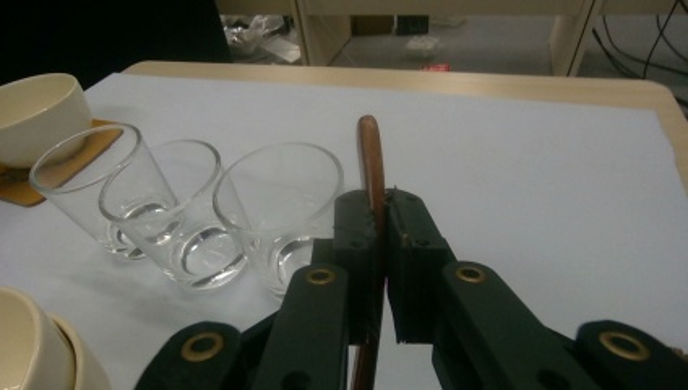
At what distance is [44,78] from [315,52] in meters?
1.587

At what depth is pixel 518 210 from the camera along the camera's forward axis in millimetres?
268

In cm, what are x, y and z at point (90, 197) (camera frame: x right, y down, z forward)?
(-16.5, 0.1, 22.6)

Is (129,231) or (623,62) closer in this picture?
(129,231)

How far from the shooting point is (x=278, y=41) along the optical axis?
2.149 m

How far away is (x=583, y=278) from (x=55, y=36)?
1.262 meters

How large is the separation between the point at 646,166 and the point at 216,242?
1.102 ft

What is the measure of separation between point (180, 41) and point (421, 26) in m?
1.461

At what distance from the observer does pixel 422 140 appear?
0.342 meters

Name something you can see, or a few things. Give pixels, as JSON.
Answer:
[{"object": "spoon handle", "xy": [370, 155]}]

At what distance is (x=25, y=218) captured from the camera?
13.16 inches

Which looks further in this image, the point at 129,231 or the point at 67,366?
the point at 129,231

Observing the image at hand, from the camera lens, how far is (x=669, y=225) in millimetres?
244

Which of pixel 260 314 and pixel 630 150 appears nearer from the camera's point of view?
pixel 260 314

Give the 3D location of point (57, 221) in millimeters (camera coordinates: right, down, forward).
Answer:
(-266, 24, 325)

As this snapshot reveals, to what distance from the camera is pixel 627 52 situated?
1.698m

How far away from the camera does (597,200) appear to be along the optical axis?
0.870 ft

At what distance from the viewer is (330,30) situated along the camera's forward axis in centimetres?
194.7
